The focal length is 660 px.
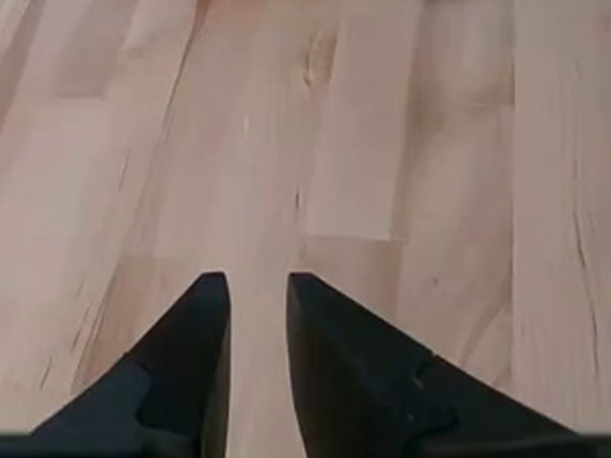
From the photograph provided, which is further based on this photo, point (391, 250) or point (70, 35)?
point (70, 35)

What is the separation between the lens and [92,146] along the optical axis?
37.5cm

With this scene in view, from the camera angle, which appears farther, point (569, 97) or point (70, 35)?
point (70, 35)

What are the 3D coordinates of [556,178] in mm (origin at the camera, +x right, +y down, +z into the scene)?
(111, -23, 316)

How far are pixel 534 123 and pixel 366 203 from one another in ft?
0.29

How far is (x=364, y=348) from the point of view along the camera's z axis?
81mm

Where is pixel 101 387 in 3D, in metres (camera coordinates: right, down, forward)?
(-0.021, 0.016, 0.067)

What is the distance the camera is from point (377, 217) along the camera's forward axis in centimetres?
32.2

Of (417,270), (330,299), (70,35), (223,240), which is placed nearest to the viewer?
(330,299)

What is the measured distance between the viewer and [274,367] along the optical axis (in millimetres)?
295

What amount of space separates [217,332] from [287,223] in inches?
9.68

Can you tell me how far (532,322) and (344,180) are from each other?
105mm

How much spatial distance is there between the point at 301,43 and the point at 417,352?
0.33 metres

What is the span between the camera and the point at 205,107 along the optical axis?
0.37 m

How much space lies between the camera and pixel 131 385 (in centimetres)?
6.7

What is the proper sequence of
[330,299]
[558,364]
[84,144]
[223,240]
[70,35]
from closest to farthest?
1. [330,299]
2. [558,364]
3. [223,240]
4. [84,144]
5. [70,35]

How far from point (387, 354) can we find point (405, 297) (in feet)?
0.74

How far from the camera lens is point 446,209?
31.7 cm

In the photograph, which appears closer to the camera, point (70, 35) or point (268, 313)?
point (268, 313)

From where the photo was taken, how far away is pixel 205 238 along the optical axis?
1.090 feet

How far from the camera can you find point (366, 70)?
365 millimetres

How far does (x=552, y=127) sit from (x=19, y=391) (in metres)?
0.28

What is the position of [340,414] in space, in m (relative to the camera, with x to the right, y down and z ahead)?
(0.004, 0.022, 0.082)
